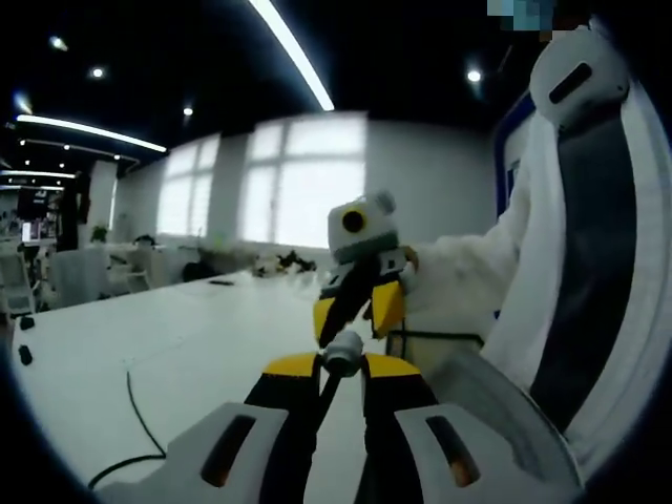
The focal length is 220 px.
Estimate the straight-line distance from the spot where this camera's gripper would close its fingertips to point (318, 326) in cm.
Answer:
5.3

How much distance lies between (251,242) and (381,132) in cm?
212.7

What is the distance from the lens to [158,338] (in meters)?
0.488

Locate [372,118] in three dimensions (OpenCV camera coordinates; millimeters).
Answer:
(399, -1651, 2317)

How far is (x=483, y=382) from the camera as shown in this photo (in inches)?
7.33

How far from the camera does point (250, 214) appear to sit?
2.739 m

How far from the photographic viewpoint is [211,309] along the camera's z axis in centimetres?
83.5

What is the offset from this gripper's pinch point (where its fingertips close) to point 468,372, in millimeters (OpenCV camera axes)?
(161, 91, 103)

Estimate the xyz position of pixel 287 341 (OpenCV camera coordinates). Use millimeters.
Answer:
(-170, 286, 675)

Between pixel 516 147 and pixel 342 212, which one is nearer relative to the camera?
pixel 342 212

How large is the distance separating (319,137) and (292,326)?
2403mm

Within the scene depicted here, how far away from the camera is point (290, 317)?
0.899 meters

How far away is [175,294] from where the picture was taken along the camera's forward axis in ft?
3.006

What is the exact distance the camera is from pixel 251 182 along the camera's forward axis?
2.708 m

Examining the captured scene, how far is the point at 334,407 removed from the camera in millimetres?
387

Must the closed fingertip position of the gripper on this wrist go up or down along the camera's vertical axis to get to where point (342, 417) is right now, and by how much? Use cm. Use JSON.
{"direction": "down", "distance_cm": 26.7}

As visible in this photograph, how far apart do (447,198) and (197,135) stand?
3962mm

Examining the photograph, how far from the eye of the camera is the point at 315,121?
97.32 inches

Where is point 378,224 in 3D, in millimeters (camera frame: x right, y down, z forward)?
(43, -33, 238)

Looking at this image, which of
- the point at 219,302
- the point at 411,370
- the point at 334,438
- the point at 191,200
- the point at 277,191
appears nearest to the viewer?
the point at 411,370

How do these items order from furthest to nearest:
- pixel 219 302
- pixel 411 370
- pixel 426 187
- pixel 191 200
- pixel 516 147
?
pixel 191 200 > pixel 426 187 > pixel 516 147 > pixel 219 302 > pixel 411 370

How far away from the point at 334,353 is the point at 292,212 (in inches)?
103.66

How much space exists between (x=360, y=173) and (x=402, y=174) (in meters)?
0.479

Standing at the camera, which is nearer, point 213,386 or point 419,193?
point 213,386

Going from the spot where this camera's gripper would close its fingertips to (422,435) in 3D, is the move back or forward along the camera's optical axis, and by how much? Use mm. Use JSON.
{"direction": "back", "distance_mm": 71}

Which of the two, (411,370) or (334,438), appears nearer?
(411,370)

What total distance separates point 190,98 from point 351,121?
239.4 centimetres
